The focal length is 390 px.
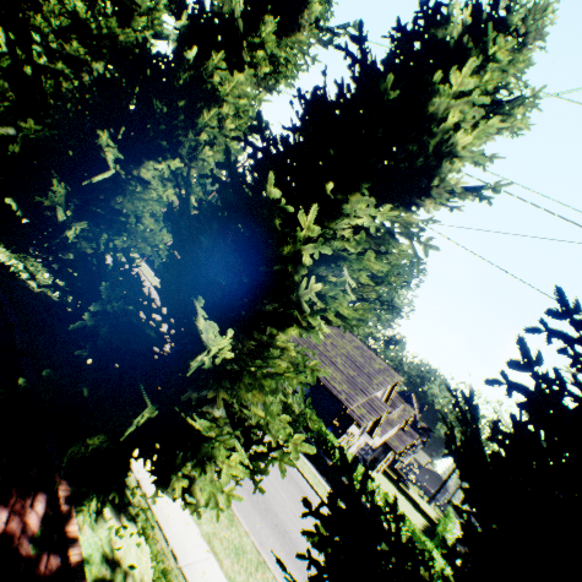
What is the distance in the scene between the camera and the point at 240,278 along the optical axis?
542 centimetres

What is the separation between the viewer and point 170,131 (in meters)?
9.03

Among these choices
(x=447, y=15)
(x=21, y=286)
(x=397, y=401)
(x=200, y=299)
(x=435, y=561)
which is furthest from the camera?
(x=397, y=401)

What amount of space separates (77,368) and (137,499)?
3409mm

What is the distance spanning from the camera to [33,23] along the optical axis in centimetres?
1412

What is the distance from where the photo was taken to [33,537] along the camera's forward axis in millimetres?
4100

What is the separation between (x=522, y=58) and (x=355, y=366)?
24.2 metres

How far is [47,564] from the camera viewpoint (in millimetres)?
4044

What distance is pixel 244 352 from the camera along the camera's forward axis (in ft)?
17.3

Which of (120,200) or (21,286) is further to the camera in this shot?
(120,200)

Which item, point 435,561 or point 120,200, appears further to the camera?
point 435,561

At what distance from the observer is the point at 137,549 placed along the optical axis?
5.40 meters

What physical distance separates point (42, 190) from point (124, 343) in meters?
4.83

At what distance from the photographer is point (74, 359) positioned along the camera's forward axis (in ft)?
16.9

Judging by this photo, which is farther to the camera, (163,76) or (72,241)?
(72,241)

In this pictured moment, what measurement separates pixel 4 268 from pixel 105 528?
4.73 meters

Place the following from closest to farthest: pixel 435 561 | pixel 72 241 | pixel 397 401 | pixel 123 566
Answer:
pixel 123 566 → pixel 72 241 → pixel 435 561 → pixel 397 401

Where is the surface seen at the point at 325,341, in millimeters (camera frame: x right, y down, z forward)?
(2607, 3783, 30163)

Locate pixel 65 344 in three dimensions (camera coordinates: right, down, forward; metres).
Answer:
(-3.52, 0.83, 6.12)

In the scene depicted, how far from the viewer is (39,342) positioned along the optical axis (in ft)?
15.2

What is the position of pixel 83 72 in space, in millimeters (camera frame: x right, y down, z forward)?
(-6794, -7165, 12482)

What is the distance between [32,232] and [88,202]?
5.32 ft

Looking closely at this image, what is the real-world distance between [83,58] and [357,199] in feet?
37.4
